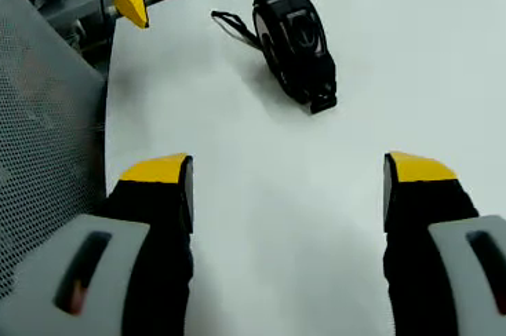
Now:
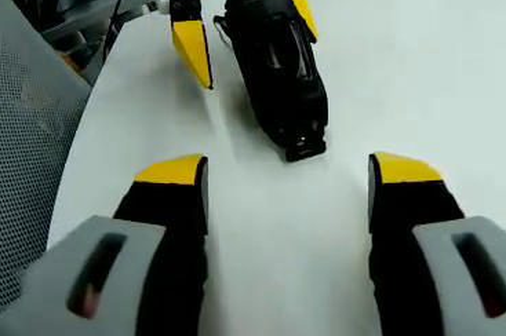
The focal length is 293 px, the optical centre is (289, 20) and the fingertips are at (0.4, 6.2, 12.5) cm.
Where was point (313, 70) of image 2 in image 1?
[325, 48]
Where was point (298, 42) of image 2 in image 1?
[318, 27]
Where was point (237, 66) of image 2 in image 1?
[258, 52]
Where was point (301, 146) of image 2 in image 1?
[320, 102]
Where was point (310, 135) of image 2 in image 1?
[325, 93]
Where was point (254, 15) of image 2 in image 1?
[279, 10]
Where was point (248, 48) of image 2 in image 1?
[278, 33]
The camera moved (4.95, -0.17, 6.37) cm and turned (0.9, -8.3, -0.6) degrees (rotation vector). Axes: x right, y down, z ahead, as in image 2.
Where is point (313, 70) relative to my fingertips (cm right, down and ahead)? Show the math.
In image 1: (325, 48)
Lens distortion: small
With the camera's turn undone = (325, 48) rotated by (-0.9, 8.3, 0.6) degrees = (369, 54)
Parallax in x = 369 - 313 = 56 px
Pixels from centre = 369 - 289 = 80 px
Depth = (focal length × move right - pixels from centre × move ahead) / parallax = (293 × 4.95 - 80 × 6.37) / 56 = (1450.35 - 509.6) / 56 = 940.75 / 56 = 16.8 cm
Right of the camera = (x - centre x) × depth / focal length = (313 - 289) × 16.8 / 293 = 1.4 cm
Down from the camera = (y - centre y) × depth / focal length = (70 - 20) × 16.8 / 293 = 2.9 cm
Offset = (right, down, depth) - fingertips = (1.4, 2.9, 16.8) - (0.4, 6.2, 12.5) = (1.0, -3.3, 4.3) cm
Between the fingers? no
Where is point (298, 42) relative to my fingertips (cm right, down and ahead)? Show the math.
In image 1: (318, 27)
Lens distortion: small
With the camera's turn undone = (318, 27) rotated by (-0.9, 8.3, 0.6) degrees = (362, 32)
Parallax in x = 362 - 298 = 64 px
Pixels from centre = 362 - 289 = 73 px
Depth = (focal length × move right - pixels from centre × move ahead) / parallax = (293 × 4.95 - 73 × 6.37) / 64 = (1450.35 - 465.01) / 64 = 985.34 / 64 = 15.4 cm
Right of the camera = (x - centre x) × depth / focal length = (298 - 289) × 15.4 / 293 = 0.5 cm
Down from the camera = (y - centre y) × depth / focal length = (42 - 20) × 15.4 / 293 = 1.2 cm
Offset = (right, down, depth) - fingertips = (0.5, 1.2, 15.4) - (0.4, 6.2, 12.5) = (0.1, -5.0, 2.9) cm
Between the fingers? no
